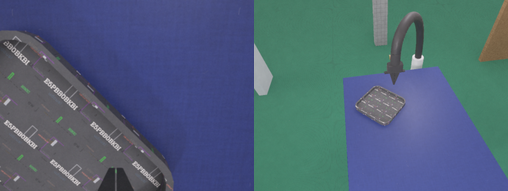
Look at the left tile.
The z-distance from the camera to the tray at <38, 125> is 23.5 centimetres.
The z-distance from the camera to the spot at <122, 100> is 23.4 centimetres.
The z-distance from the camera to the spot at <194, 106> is 23.9 centimetres.
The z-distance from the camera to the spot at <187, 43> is 22.1 centimetres.
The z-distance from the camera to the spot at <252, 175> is 26.5 centimetres.
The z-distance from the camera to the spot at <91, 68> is 22.4 centimetres.
